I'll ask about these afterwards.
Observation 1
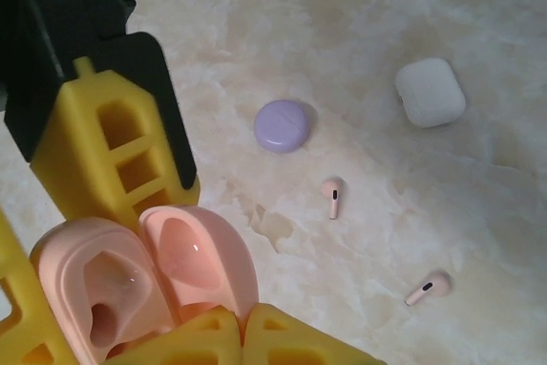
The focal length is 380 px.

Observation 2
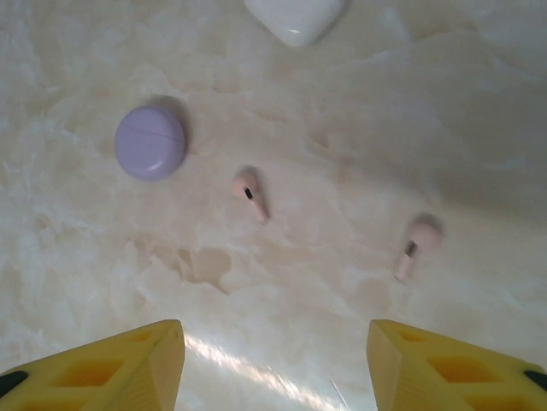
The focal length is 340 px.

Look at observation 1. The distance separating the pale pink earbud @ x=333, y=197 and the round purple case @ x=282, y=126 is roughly 3 inches.
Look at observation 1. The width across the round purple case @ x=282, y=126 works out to 2 inches.
